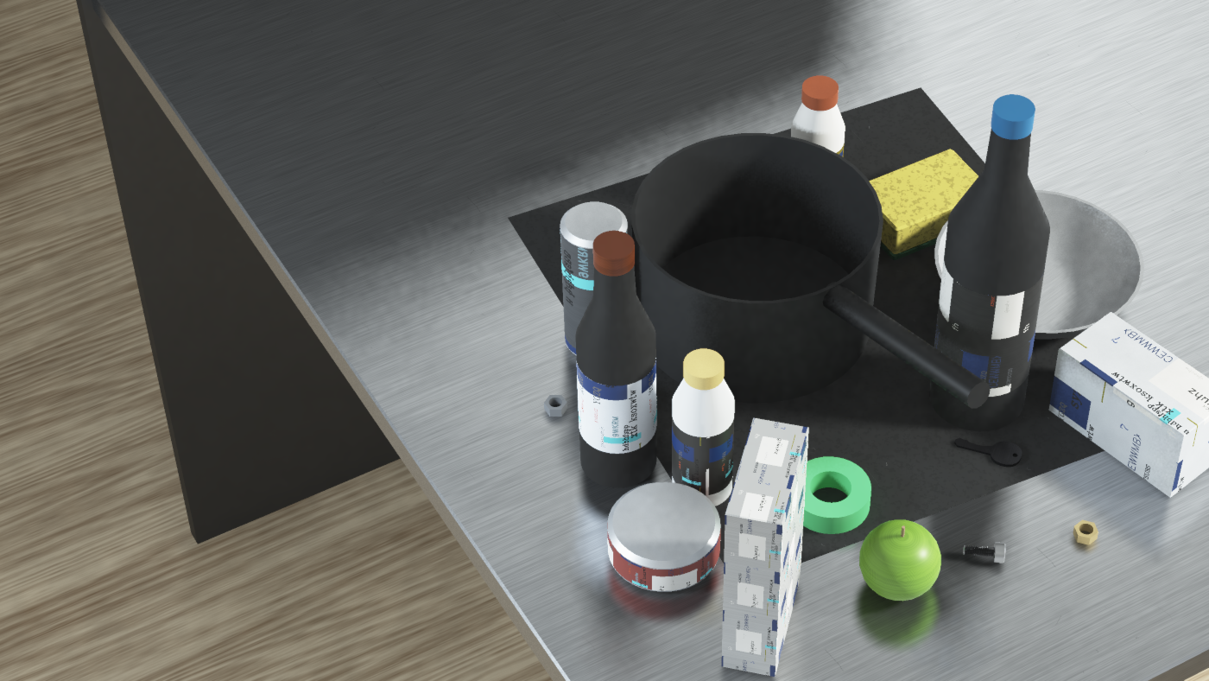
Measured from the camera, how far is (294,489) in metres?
2.99

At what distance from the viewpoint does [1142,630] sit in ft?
5.92

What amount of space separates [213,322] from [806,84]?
3.124 feet

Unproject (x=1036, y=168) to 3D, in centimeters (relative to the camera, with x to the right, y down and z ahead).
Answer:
(38.0, -15.1, 216.2)

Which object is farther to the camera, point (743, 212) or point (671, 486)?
point (743, 212)

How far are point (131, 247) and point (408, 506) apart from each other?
21.58 inches

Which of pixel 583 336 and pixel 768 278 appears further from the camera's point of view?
pixel 768 278

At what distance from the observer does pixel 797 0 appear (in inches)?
91.97

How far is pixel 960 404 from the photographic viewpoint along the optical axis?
193.1 centimetres

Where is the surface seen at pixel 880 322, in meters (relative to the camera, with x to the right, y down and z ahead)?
(0.208, -0.013, 1.856)

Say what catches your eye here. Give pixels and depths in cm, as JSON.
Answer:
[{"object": "key", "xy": [996, 451], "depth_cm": 192.7}, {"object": "bottle", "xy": [994, 275], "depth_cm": 182.4}]

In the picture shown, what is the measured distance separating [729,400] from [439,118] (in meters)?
0.52

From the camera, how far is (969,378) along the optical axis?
178.8 cm

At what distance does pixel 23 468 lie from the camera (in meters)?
3.05

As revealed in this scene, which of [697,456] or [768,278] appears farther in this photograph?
[768,278]

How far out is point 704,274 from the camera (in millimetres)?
2071

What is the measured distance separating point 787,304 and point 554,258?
27.6cm

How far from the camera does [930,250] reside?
2.09m
